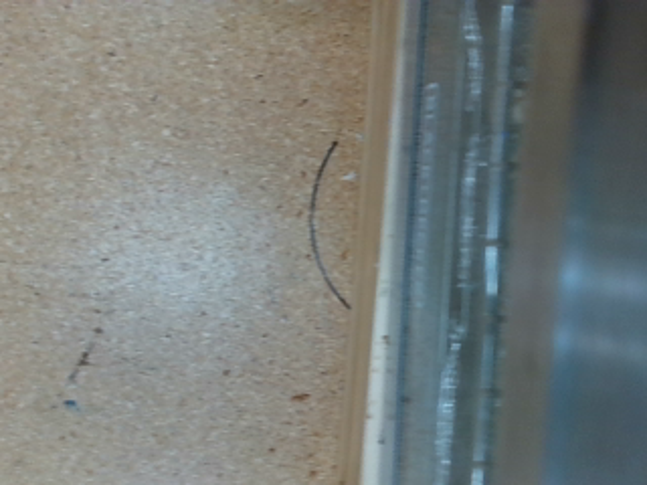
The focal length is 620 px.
Prompt: What is the distance between the camera and the surface at (x=41, y=463)?
Response: 276mm

Prompt: Roughly how far is the surface at (x=328, y=405) from the surface at (x=249, y=423) in the actual scene?
Response: 37mm

Prompt: Checking: how far is the surface at (x=249, y=423) from my camera right now?
Response: 283mm

Prompt: How far away does the surface at (x=328, y=405) sit from the point where this was shot?
Response: 286mm

Prompt: camera to the surface at (x=140, y=197) distance pls
Response: 265mm

Prompt: I want to know how far the surface at (x=397, y=108) is from the camera.
Response: 201mm

Prompt: Is it more than 100mm from the camera to the surface at (x=81, y=33)? True or false?
Response: true

Prompt: Guess how far the surface at (x=152, y=368) is from the lens.
Response: 275mm

